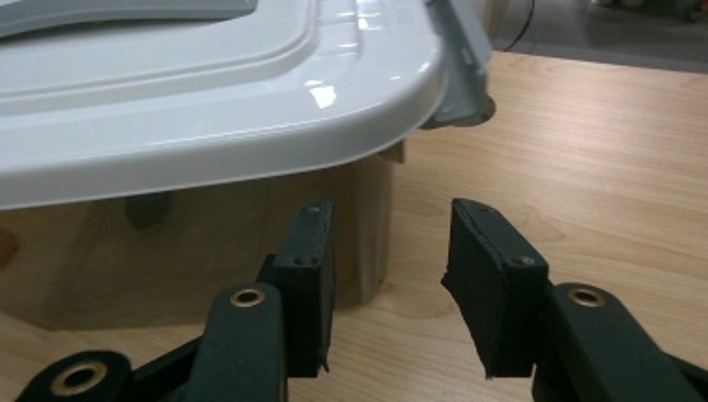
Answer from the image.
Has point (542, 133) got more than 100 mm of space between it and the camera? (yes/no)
yes
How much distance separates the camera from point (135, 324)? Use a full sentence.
The distance between the lens and point (135, 324) is 216 mm.
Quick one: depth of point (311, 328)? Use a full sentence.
Point (311, 328) appears at a camera distance of 74 mm.
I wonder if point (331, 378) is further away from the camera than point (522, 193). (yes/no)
no
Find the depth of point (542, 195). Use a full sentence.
In camera coordinates, point (542, 195) has a depth of 244 mm.
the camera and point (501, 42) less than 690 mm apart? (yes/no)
no
